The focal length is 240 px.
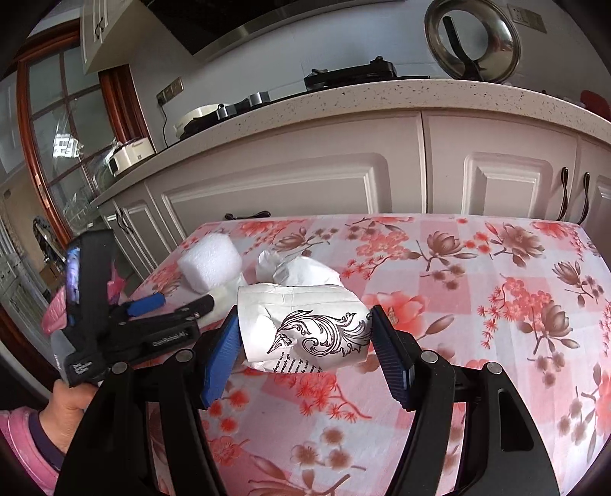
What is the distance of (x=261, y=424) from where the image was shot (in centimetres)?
14.9

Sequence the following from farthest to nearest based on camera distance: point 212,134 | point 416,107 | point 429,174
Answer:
point 212,134, point 429,174, point 416,107

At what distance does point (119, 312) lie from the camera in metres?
0.186

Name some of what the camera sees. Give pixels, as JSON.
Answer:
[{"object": "pink sleeve", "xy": [26, 440]}]

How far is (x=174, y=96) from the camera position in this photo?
958 millimetres

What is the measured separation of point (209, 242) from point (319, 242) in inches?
6.09

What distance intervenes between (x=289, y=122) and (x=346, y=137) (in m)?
0.090

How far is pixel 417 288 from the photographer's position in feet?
0.742

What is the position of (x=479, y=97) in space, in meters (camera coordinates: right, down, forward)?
(0.216, -0.194, 0.187)

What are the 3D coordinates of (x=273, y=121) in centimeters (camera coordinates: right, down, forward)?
(-5.3, -20.2, 32.3)

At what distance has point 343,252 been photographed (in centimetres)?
30.7

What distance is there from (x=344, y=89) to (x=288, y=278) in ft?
0.839

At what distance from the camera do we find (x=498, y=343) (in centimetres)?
14.5

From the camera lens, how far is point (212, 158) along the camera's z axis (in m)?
0.439

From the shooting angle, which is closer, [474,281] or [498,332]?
[498,332]

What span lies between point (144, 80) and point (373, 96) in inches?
62.81

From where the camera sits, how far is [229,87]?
85.7 centimetres

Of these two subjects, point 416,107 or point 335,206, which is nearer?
point 416,107
